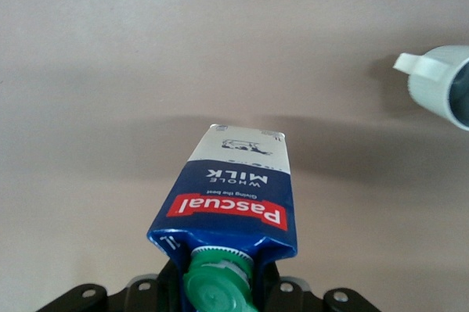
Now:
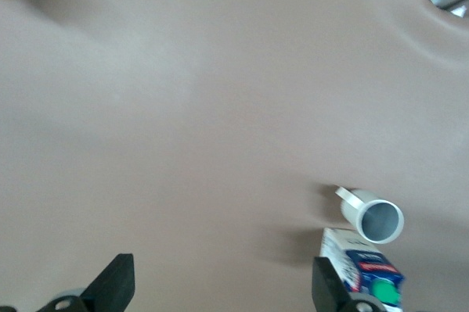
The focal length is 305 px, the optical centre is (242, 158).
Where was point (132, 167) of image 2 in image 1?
[89, 122]
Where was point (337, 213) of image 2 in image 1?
[405, 100]
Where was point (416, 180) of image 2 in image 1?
out of view
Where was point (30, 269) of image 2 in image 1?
[45, 266]
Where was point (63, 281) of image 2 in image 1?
[81, 271]
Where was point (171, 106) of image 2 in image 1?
[97, 15]
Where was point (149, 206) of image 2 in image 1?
[131, 165]
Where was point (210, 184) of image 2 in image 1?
[195, 114]
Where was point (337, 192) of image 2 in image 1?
[398, 65]
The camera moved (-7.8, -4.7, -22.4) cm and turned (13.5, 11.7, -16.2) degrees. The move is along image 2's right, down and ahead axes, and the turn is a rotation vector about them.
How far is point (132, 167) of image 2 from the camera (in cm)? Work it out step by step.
In image 1: (89, 122)
Lens distortion: small
Corrected for the turn = (89, 122) rotated by (-13.5, -11.7, 16.2) degrees = (14, 138)
Shift in x = 14 - 132 = -118 px
Pixels from centre = 14 - 242 = -228 px
Depth = (focal length * move right - pixels from centre * move ahead) / shift = (305 * (-7.8) - (-228) * (-22.4)) / (-118) = (-2379 - 5107.2) / (-118) = -7486.2 / (-118) = 63.4 cm
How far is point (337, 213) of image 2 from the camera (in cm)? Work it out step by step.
In image 1: (405, 100)
Lens distortion: small
Corrected for the turn = (405, 100) rotated by (-13.5, -11.7, 16.2) degrees = (331, 209)
Shift in x = 331 - 337 = -6 px, too small to triangulate
Depth: about 65.1 cm
